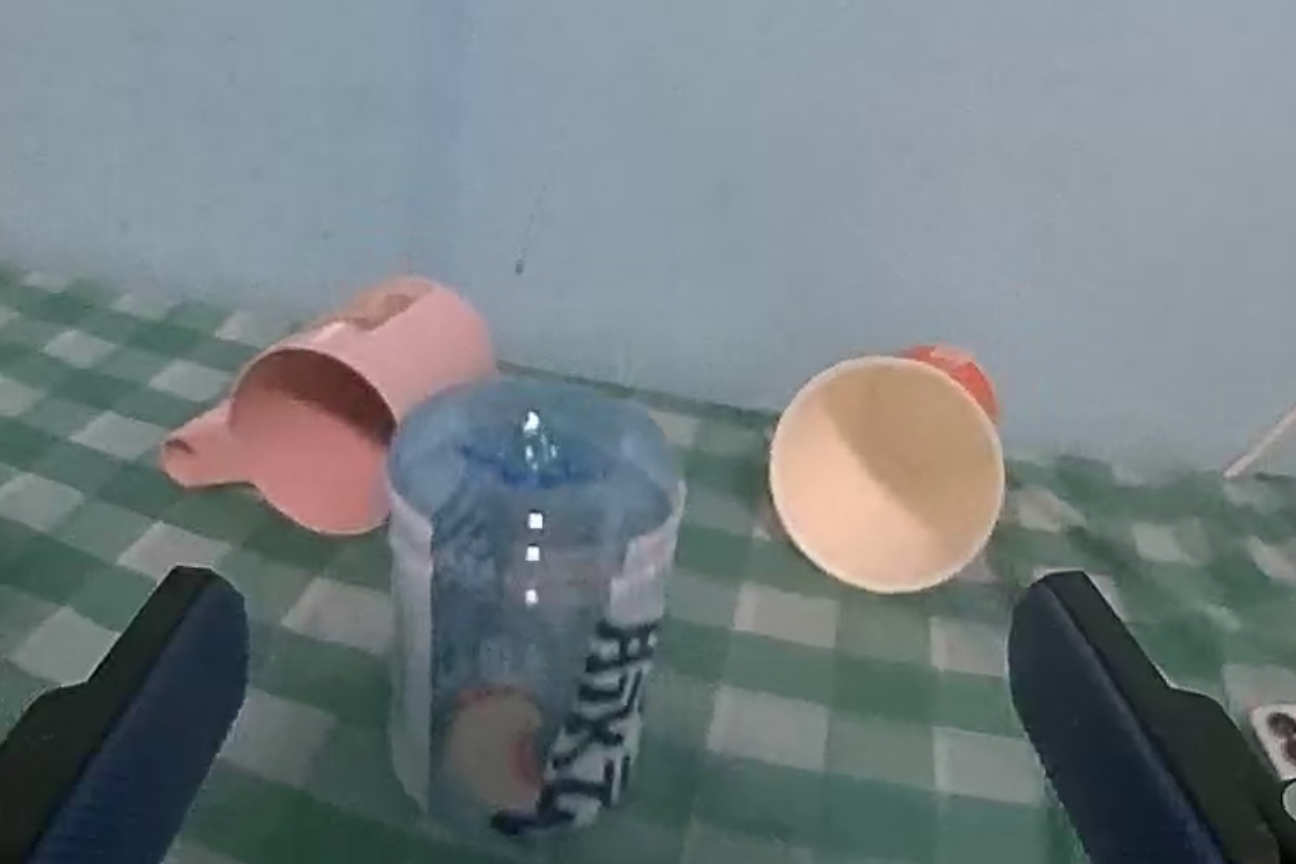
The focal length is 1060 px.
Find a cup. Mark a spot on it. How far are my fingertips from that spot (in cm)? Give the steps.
Where the fingertips would meet: at (642, 597), depth ≈ 12.9 cm
Cup: at (311, 418), depth ≈ 40.4 cm
Forward = object depth − fingertip depth = 40.4 − 12.9 = 27.5 cm
Right of the fingertips ≈ -12.9 cm
Down from the fingertips ≈ 0.8 cm
Total distance = √(forward² + right² + down²) = √(27.5² + (-12.9)² + 0.8²) = 30.4 cm
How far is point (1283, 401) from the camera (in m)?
0.461
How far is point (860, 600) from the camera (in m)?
0.365
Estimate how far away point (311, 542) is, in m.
0.357
